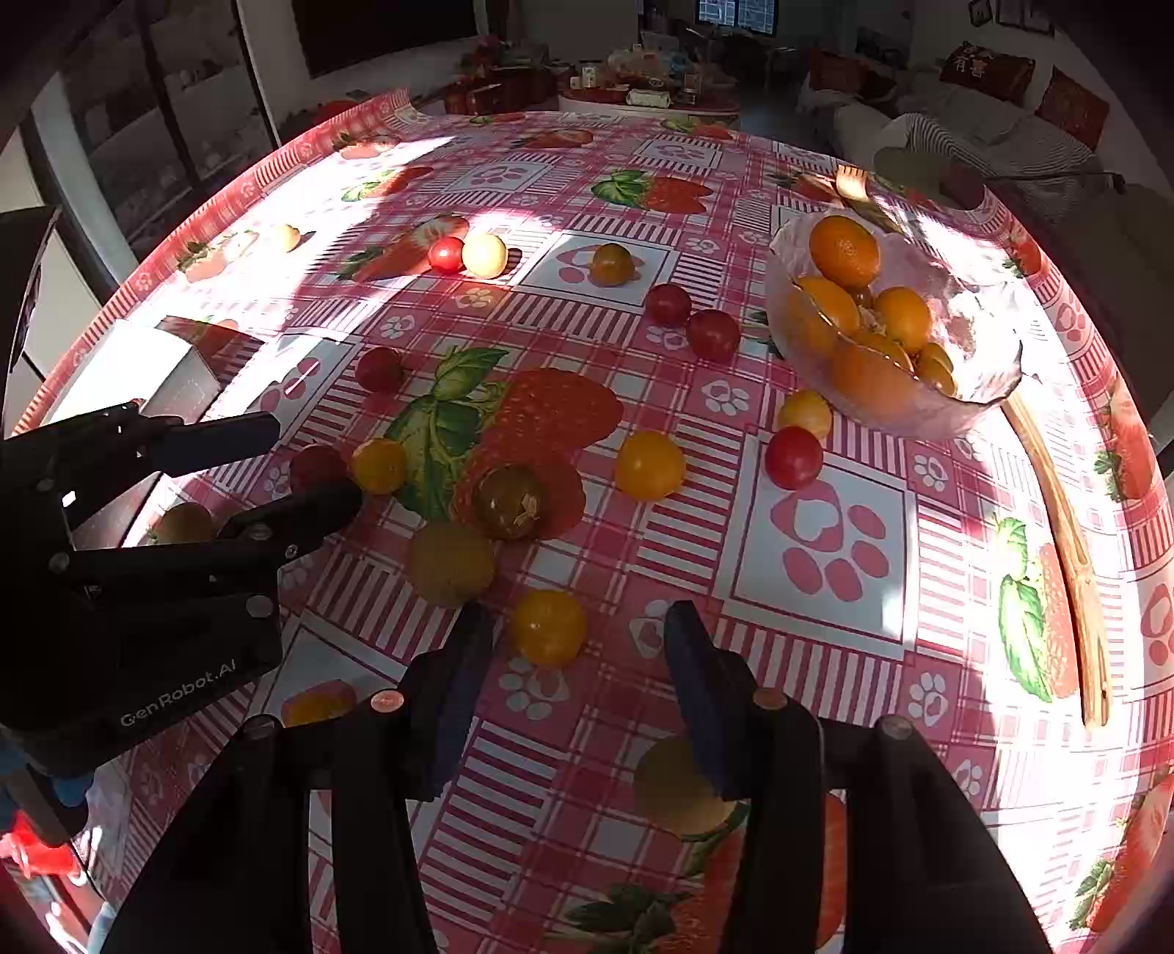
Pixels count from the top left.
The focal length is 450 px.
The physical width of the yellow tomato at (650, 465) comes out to 0.021 metres.
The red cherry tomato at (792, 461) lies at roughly 0.133 metres from the camera.
